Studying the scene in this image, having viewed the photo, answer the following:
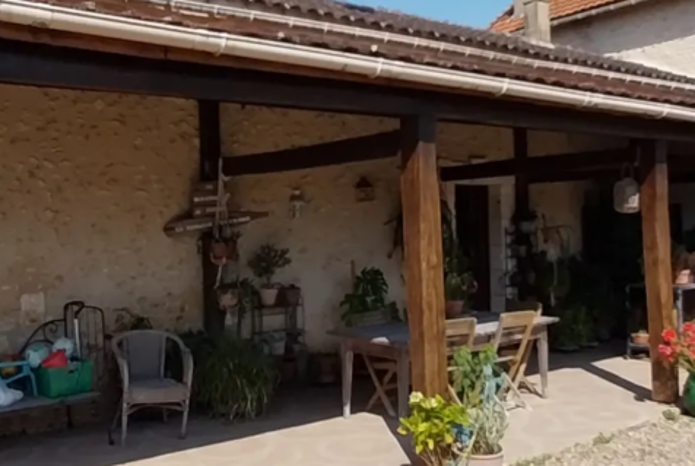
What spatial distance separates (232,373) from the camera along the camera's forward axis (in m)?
6.80

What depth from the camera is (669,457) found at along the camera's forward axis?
18.9 feet

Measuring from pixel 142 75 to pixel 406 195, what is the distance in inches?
76.1

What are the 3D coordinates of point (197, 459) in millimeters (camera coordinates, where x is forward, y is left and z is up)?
(5694, 1070, -1621)

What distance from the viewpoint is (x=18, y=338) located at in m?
6.56

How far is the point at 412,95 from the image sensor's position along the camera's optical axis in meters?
5.10

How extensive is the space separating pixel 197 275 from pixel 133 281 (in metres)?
0.65

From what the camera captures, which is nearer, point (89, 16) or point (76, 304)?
point (89, 16)

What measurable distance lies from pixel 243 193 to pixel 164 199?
2.87 feet

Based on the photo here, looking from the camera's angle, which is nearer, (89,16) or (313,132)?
(89,16)

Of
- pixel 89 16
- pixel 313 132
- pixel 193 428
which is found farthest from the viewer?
pixel 313 132

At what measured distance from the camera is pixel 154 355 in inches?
268

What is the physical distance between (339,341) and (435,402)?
3.02m

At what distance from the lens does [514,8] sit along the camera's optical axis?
14884 millimetres

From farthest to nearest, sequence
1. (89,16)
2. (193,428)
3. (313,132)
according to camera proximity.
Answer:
(313,132)
(193,428)
(89,16)

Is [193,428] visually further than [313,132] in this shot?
No

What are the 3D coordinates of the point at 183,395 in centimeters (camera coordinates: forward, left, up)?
(619, 128, -126)

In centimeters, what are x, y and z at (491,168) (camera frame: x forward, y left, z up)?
(911, -170, 76)

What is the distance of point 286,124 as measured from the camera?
8.33 meters

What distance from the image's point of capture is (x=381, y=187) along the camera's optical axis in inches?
360

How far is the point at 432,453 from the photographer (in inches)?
194

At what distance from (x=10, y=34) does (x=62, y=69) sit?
37 cm

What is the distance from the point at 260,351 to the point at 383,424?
1.32 meters
